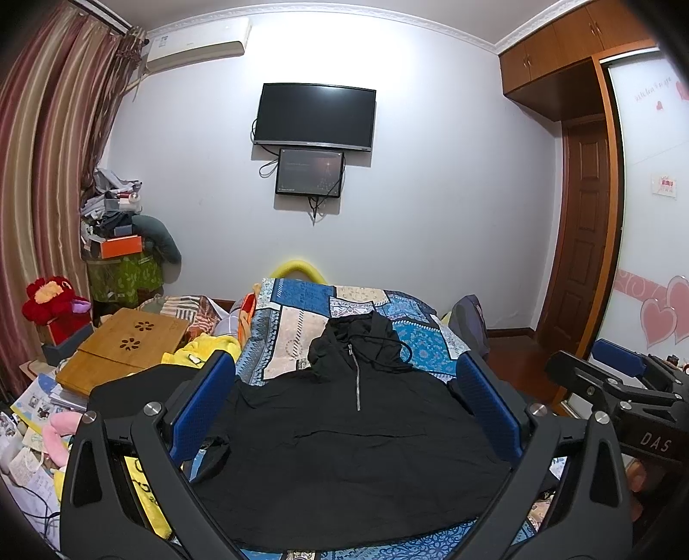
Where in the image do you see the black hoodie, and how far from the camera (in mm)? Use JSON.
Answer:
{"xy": [358, 435], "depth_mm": 382}

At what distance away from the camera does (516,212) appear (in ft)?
5.498

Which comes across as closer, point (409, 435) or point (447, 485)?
point (447, 485)

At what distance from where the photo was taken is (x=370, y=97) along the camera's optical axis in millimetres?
1341

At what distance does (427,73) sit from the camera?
1356mm

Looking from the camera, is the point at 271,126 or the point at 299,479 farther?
the point at 271,126

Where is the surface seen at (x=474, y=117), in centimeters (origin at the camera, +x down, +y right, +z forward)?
(-113.5, 91.5, 146.5)

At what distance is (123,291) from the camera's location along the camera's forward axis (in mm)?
1135

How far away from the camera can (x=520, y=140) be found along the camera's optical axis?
60.02 inches

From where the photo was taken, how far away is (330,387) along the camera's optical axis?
0.519 meters

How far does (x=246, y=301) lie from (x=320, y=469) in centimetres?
61.7

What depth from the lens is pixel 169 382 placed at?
0.426 m

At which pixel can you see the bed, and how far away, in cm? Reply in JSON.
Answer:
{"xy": [297, 319], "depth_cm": 78.4}

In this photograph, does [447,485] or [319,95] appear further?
[319,95]

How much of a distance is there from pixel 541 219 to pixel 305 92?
200.3 centimetres

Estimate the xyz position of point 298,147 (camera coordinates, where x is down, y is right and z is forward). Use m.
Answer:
(-0.768, -0.277, 1.414)

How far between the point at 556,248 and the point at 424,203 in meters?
1.279

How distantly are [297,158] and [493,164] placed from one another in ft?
4.477

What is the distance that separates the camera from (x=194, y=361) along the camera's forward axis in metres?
0.559
